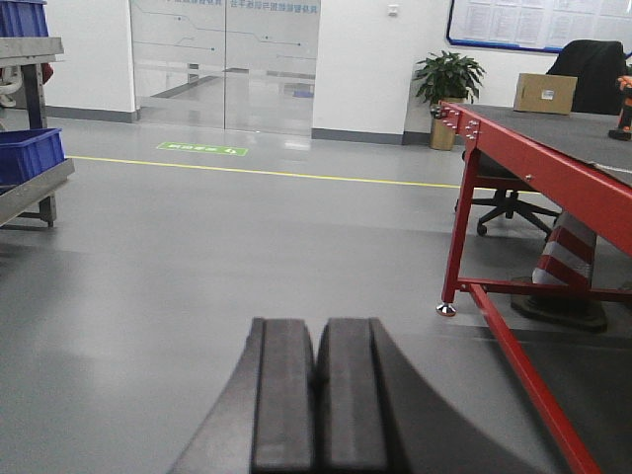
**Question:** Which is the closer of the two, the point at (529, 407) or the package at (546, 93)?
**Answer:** the point at (529, 407)

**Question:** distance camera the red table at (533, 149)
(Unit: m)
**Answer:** approximately 1.340 m

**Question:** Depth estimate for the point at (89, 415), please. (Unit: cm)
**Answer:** approximately 132.6 cm

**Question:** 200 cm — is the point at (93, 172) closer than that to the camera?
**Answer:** no

